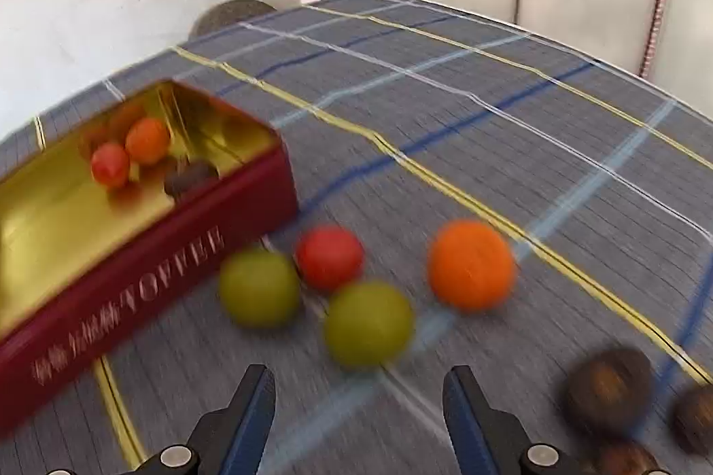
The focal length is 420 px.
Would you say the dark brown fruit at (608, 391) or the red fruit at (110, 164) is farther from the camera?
the red fruit
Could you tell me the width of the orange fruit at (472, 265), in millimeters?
around 39 millimetres
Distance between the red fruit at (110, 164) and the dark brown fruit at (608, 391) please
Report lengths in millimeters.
around 322 millimetres
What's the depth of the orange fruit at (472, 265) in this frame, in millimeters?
around 171 millimetres
